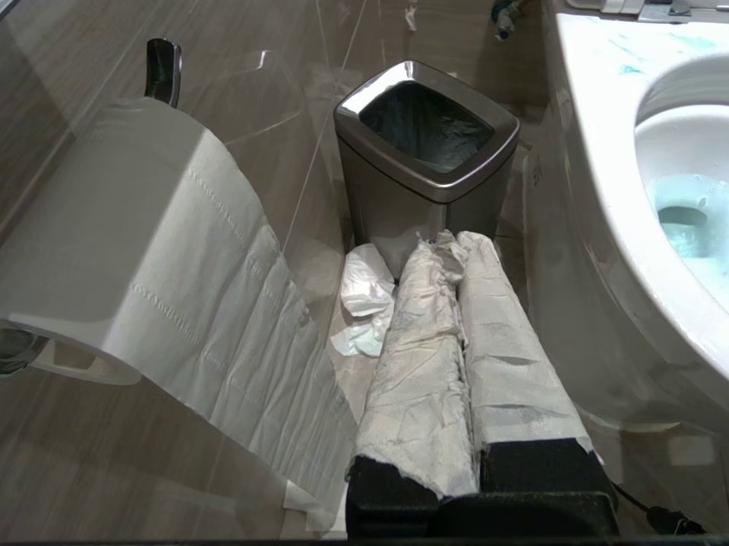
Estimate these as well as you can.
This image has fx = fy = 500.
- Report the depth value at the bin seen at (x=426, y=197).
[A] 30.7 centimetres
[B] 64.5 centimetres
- B
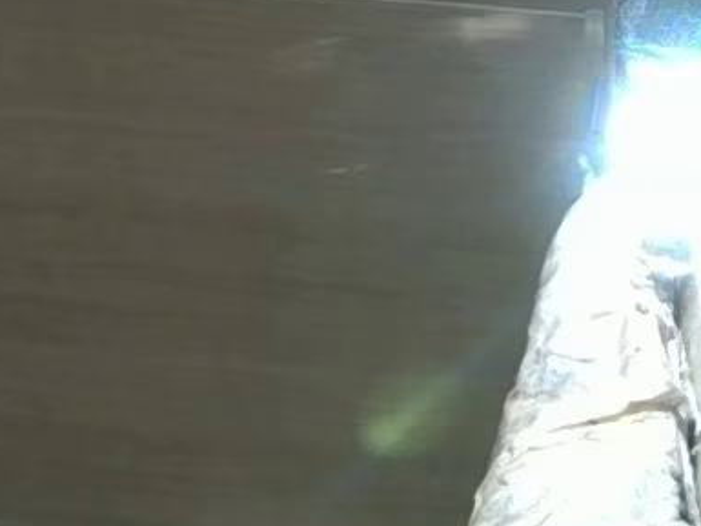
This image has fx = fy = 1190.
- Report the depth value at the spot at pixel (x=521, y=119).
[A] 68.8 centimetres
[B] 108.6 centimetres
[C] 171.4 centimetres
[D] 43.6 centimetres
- D
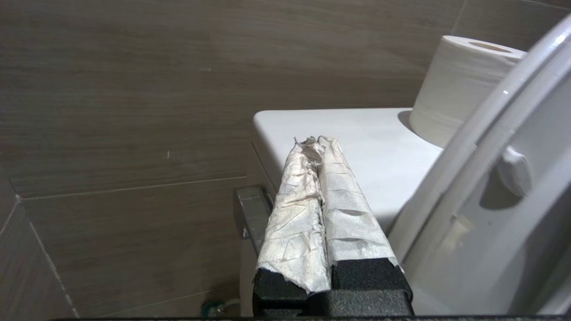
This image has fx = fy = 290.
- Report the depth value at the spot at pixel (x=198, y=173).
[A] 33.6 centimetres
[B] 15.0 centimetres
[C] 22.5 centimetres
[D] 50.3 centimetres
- D
